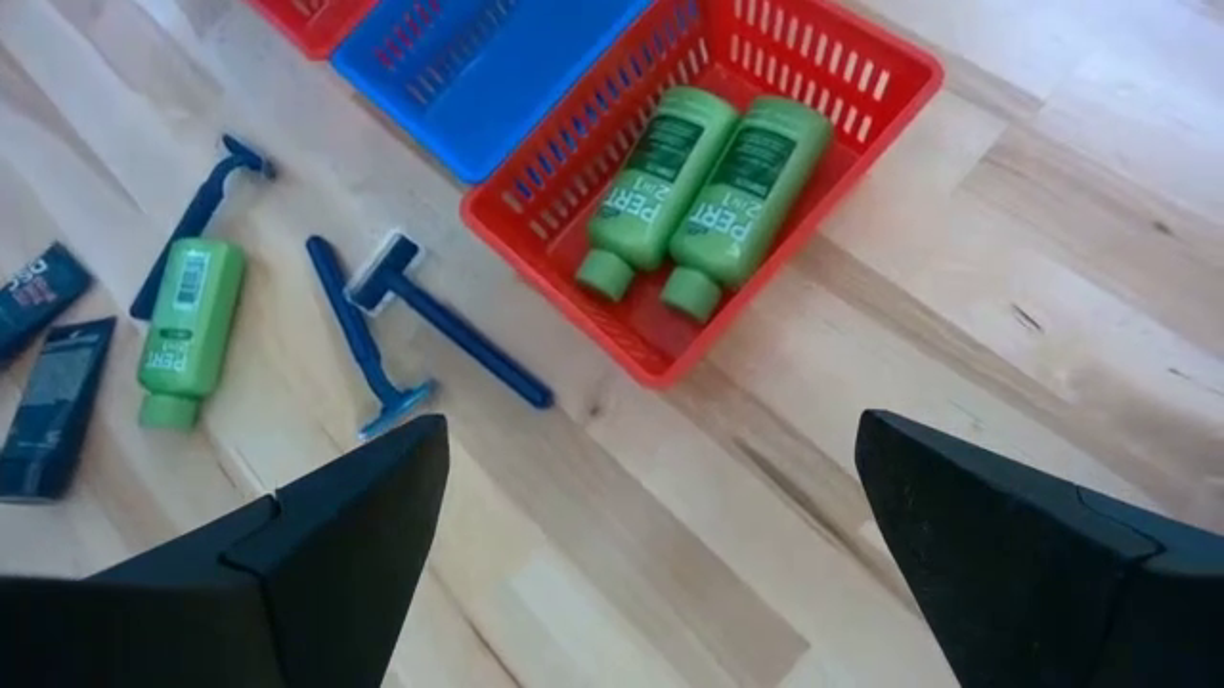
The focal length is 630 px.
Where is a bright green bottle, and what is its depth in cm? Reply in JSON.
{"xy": [785, 134], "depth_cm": 24.9}
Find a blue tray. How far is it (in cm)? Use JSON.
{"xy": [465, 65], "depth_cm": 32.7}
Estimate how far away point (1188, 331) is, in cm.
22.6
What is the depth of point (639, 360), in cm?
22.2
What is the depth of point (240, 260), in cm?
32.4
